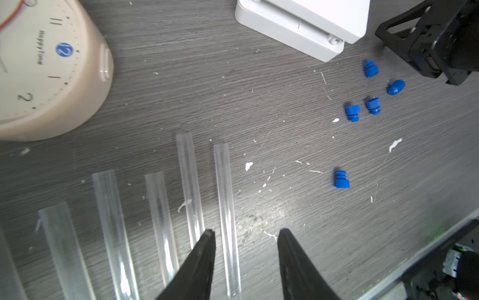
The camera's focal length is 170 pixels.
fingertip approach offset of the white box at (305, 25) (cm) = 17.1
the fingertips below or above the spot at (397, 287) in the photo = above
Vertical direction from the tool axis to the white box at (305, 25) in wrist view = up
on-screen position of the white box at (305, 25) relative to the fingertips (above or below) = above
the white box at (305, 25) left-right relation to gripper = right
